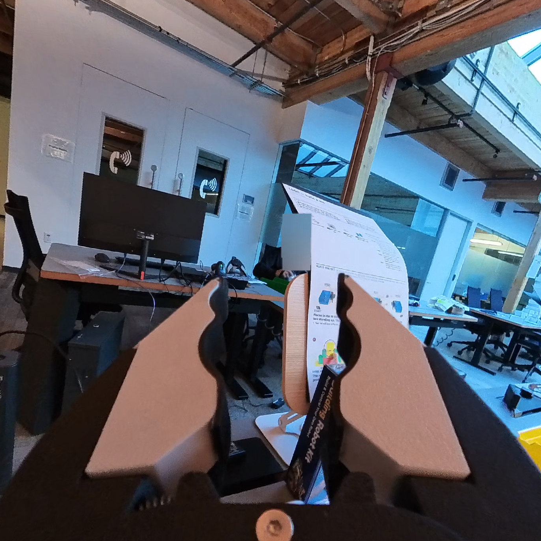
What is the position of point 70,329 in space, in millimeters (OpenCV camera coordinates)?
(-894, 279, 1451)

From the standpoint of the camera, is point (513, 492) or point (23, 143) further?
point (23, 143)

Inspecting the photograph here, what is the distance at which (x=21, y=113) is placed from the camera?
363.5 centimetres

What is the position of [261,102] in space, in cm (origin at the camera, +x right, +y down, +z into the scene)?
(-11.3, -230.2, 480.4)

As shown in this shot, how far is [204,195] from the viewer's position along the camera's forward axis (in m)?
4.694

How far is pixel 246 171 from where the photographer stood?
493.3 centimetres

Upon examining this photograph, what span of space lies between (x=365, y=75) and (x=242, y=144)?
1895mm

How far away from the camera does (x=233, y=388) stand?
213.3cm

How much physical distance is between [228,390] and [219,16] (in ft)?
12.789

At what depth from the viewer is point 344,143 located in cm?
485.8

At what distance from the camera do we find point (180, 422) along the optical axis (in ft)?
0.226

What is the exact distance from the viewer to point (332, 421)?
0.071m

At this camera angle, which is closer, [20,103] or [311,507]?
[311,507]

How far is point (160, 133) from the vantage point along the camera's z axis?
14.025 ft

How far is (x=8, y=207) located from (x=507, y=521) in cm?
226.6

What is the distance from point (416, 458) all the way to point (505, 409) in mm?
1340
